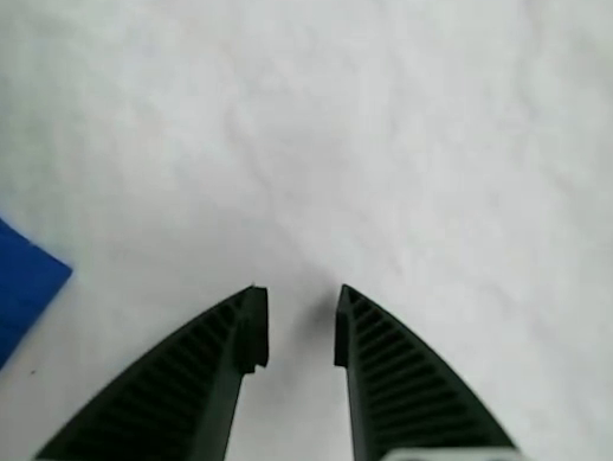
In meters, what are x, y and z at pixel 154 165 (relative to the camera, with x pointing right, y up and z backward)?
(-0.043, 0.018, -0.150)

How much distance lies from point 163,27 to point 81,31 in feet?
0.08

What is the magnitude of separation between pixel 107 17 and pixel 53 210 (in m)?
0.06

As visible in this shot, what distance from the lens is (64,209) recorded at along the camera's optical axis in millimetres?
152

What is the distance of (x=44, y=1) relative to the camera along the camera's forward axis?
0.478 feet

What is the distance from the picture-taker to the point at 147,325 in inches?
6.10

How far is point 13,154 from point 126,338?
6.2cm

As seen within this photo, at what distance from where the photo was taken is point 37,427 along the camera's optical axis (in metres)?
0.16

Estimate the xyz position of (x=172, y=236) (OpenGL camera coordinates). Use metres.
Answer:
(-0.038, -0.002, -0.152)

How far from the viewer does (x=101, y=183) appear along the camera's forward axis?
0.15 metres

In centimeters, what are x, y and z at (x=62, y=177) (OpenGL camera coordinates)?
(-7.0, 1.5, -15.1)

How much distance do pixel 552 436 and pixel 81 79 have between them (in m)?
0.17

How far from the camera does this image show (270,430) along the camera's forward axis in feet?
0.52

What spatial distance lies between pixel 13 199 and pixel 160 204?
4.3 cm

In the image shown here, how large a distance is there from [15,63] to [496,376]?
16.5 centimetres

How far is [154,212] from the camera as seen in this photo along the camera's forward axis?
0.497 feet

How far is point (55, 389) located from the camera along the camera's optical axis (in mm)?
157

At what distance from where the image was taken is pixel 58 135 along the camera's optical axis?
150 mm
